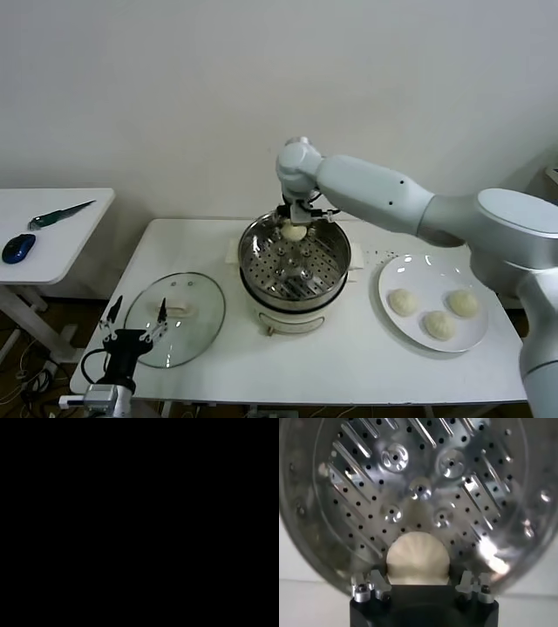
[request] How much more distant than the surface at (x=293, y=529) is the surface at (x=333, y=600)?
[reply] Around 26.6 centimeters.
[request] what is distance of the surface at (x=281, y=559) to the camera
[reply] Around 44.7 centimeters.
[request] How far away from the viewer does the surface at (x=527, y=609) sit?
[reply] Around 53.6 centimeters.
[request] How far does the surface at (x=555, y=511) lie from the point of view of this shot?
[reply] Around 22.6 centimeters.
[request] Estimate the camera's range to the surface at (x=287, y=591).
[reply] Around 47.9 centimeters.
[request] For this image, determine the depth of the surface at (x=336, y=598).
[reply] Around 49.4 centimeters.
